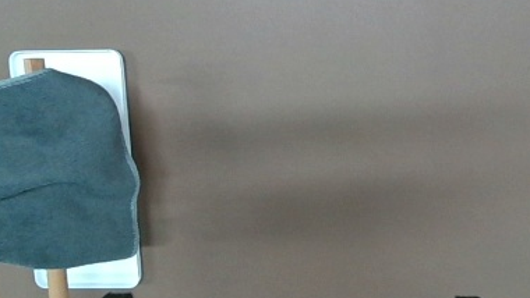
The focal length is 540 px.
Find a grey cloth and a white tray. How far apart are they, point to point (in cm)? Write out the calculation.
Grey cloth: pixel (24, 165), depth ≈ 38.4 cm
White tray: pixel (101, 67), depth ≈ 50.5 cm
Difference across the image ≈ 7.8 cm
Depth difference = 50.5 - 38.4 = 12.1 cm
Total distance = √(difference across the image² + depth difference²) = √(7.8² + 12.1²) = 14.4 cm
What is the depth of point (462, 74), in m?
0.509
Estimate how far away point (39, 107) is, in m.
0.390
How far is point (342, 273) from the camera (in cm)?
54.7
